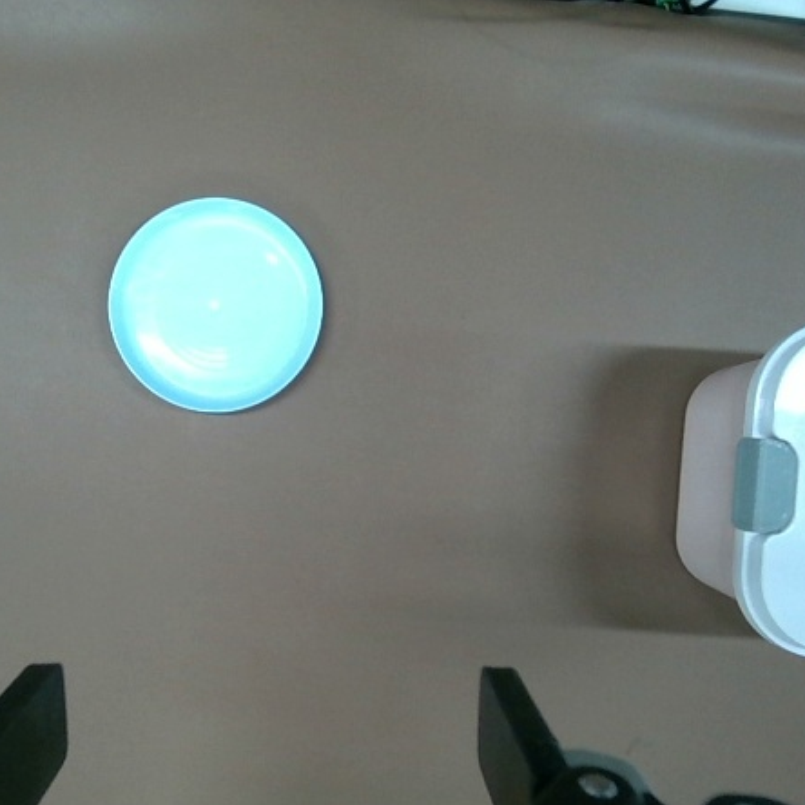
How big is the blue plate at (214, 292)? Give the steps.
Actual span ≈ 18.6 cm
Edges: (140, 379), (291, 228)
Apparent span = √((291 − 140)² + (379 − 228)²) = 214 px
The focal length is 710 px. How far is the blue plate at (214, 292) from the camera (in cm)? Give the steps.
Depth = focal length × actual span ÷ apparent span = 710 × 18.6 ÷ 214 = 61.7 cm
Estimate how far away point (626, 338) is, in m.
0.63
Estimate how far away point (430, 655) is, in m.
0.64
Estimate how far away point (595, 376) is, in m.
0.63
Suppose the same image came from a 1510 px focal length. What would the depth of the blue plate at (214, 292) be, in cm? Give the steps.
Depth = focal length × actual span ÷ apparent span = 1510 × 18.6 ÷ 214 = 131.2 cm
